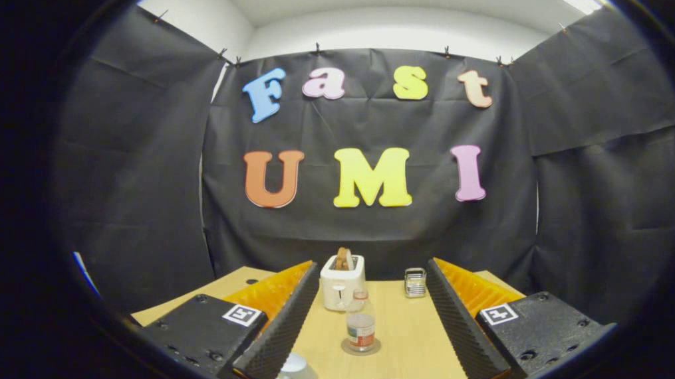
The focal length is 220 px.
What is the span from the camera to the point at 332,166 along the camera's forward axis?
100.1 centimetres

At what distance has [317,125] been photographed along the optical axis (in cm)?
104.5

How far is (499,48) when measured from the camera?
0.945m

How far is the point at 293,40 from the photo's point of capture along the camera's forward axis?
1276 mm

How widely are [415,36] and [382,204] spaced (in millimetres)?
1346

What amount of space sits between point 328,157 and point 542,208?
115.8 cm

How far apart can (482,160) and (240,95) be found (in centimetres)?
145.2

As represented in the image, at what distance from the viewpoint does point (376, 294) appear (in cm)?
68.9

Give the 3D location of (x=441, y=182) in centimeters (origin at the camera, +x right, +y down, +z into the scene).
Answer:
(46.3, -3.1, 90.0)

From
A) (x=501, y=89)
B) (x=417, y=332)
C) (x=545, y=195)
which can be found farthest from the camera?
(x=501, y=89)

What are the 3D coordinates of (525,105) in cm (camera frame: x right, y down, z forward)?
(105.2, -54.8, 80.4)

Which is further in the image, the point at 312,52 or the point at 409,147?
the point at 312,52

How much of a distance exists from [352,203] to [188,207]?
879mm

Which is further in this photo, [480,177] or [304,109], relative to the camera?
[304,109]

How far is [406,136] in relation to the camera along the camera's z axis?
38.03 inches

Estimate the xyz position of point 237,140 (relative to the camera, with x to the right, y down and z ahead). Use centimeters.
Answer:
(-57.8, -30.6, 111.8)

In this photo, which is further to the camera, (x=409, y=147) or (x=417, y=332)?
(x=409, y=147)

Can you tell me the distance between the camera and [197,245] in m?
0.981

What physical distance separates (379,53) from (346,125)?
0.602 meters

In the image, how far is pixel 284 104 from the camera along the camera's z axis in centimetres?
109.6

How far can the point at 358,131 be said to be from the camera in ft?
3.295

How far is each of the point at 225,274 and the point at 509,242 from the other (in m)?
1.547

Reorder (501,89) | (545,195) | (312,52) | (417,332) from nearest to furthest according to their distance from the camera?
(417,332) < (545,195) < (501,89) < (312,52)
